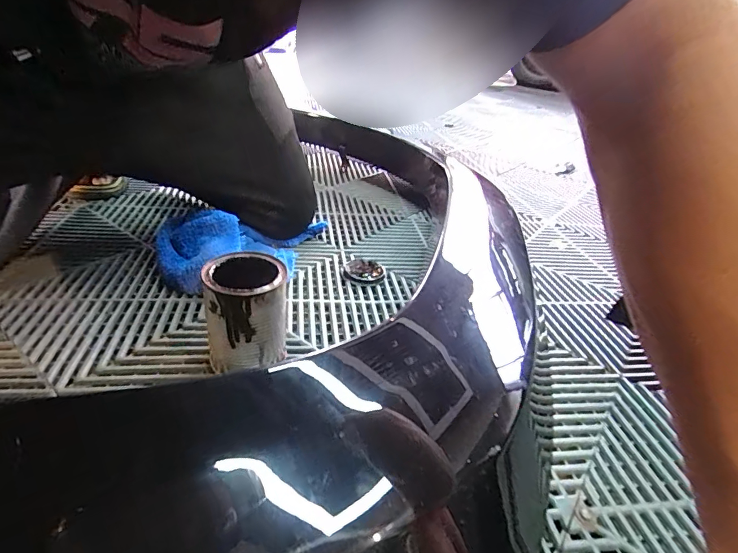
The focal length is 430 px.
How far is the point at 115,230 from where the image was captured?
2.147ft

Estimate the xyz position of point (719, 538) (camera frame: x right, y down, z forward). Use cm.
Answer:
(14.7, 11.0, 18.6)

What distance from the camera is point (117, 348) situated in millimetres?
439

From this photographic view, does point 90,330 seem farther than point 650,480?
Yes

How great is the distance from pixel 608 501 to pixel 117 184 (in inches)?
32.45

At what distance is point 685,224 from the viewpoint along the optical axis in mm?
177

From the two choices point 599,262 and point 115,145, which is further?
point 599,262

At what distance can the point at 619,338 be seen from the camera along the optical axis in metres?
0.542

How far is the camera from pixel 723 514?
0.183m

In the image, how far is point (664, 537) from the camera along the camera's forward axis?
1.082 ft

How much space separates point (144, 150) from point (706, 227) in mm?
522

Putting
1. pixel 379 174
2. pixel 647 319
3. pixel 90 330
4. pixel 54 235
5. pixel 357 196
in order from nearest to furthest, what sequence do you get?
pixel 647 319, pixel 90 330, pixel 54 235, pixel 357 196, pixel 379 174

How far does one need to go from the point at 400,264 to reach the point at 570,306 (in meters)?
0.241

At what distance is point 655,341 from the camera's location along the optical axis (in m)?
0.206

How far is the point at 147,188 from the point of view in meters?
0.786

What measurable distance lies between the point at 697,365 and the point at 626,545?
22.2 centimetres

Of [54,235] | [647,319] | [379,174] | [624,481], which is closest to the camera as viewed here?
[647,319]

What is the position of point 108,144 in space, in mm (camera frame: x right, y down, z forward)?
(-289, -147, 475)

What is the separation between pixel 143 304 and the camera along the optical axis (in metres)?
0.502

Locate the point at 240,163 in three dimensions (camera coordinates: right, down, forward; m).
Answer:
(-0.162, -0.143, 0.543)

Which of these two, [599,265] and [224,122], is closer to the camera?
[224,122]

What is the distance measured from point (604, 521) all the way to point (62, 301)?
57.7 centimetres

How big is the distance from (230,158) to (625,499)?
53.3 cm
